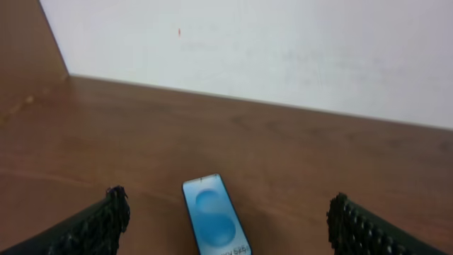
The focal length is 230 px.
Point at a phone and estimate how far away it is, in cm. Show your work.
Pixel: (219, 233)
Edges: (191, 224), (235, 213)
Size in pixels = √((235 − 191)² + (224 − 213)²) = 45 px
Real size ≈ 7.3 cm
Depth = focal length × real size / size in pixels = 230 × 7.3 / 45 = 37.3 cm
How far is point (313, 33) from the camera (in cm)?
52.0
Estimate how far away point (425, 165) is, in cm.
51.6
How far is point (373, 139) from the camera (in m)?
0.570
